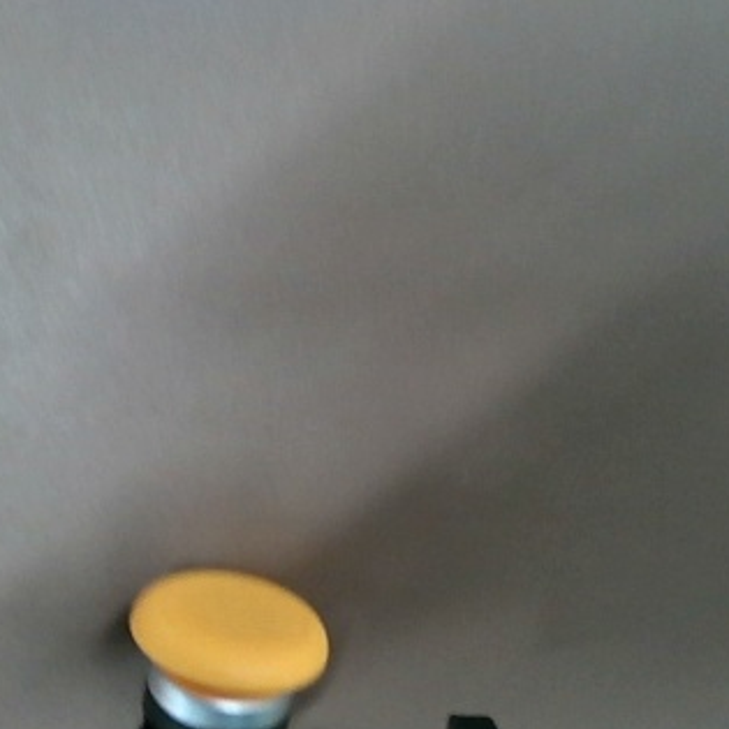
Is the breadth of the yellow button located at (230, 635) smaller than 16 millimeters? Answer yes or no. no
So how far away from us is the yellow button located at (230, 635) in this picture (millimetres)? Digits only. 174
